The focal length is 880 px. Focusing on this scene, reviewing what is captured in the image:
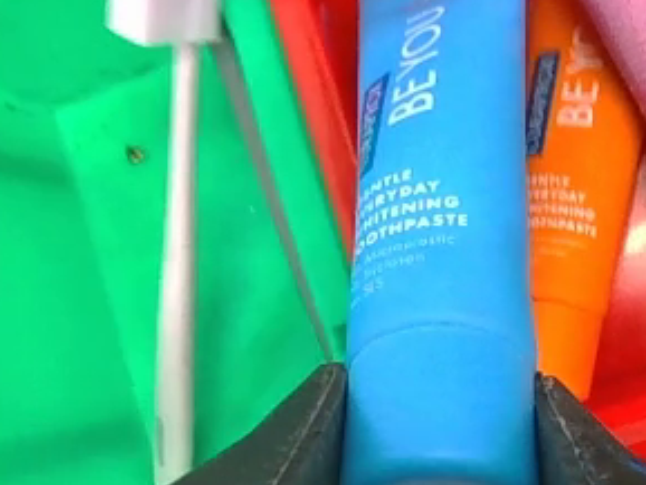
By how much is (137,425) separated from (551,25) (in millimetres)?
178

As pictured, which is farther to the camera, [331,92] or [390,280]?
[331,92]

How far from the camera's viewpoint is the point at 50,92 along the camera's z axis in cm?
29.6

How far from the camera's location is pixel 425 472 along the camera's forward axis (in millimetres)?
111

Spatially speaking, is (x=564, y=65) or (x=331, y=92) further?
(x=564, y=65)

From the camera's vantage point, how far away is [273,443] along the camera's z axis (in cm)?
10.7

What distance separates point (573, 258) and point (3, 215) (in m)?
0.166

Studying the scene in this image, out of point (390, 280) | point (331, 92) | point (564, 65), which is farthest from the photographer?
point (564, 65)

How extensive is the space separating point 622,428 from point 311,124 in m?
0.102

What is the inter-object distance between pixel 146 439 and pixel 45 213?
0.078 m

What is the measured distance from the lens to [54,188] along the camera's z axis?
0.978 feet

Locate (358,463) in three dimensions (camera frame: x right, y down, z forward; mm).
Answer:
(5, 30, 117)

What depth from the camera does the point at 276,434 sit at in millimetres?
111

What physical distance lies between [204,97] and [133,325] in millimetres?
78

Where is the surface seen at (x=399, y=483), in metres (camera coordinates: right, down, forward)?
(0.010, 0.031, 0.113)

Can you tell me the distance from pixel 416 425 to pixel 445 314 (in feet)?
0.061

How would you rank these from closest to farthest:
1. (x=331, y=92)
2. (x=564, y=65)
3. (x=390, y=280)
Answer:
(x=390, y=280), (x=331, y=92), (x=564, y=65)

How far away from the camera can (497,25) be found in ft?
0.562

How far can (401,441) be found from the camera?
0.374 feet

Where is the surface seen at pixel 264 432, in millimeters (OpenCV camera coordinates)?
(-7, 24, 112)

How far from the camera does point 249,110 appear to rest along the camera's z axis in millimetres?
219

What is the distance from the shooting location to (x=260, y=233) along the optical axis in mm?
287
